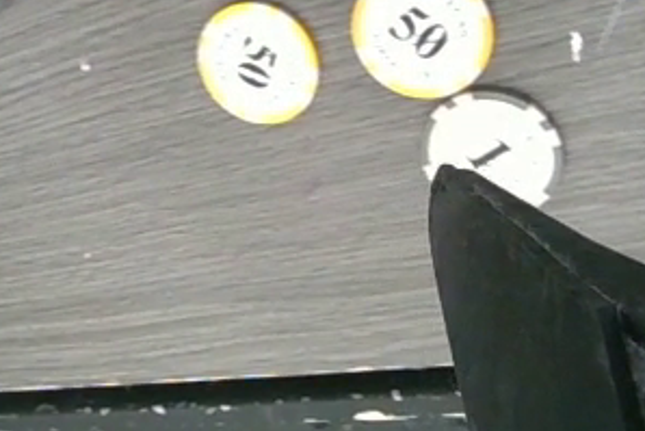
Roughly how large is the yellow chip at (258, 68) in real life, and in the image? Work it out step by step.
Actual size ~ 3.9 cm
Endpoints: (258, 3), (258, 122)
Size in pixels = 122 - 3 = 119 px
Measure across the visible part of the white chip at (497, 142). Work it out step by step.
Actual size ~ 3.7 cm
Endpoints: (431, 126), (561, 158)
Size in pixels = sqrt((561 - 431)**2 + (158 - 126)**2) = 134 px
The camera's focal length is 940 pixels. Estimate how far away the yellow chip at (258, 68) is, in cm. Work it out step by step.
Distance = focal length * actual size / size in pixels = 940 * 3.9 / 119 = 30.8 cm
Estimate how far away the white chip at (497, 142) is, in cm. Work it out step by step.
Distance = focal length * actual size / size in pixels = 940 * 3.7 / 134 = 26.0 cm
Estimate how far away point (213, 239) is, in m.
0.33
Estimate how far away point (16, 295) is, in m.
0.38
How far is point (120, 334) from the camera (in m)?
0.36
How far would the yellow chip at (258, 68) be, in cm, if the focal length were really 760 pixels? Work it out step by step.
Distance = focal length * actual size / size in pixels = 760 * 3.9 / 119 = 24.9 cm
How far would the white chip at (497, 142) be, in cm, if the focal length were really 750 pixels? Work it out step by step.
Distance = focal length * actual size / size in pixels = 750 * 3.7 / 134 = 20.7 cm
